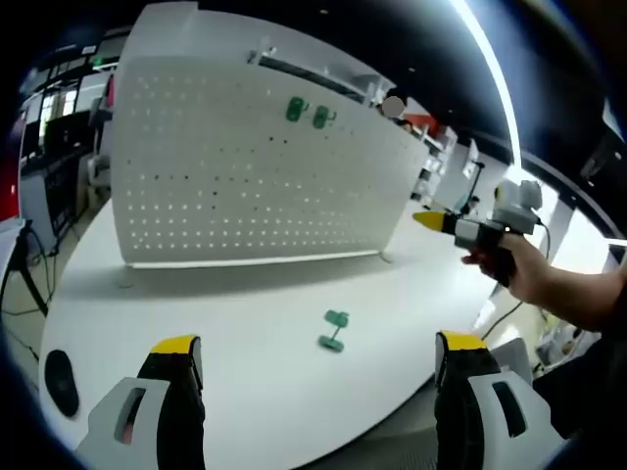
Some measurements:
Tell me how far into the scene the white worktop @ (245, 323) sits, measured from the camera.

29.9 cm

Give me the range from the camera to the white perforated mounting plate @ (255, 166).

32.3 cm

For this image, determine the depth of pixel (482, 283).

71.5 cm

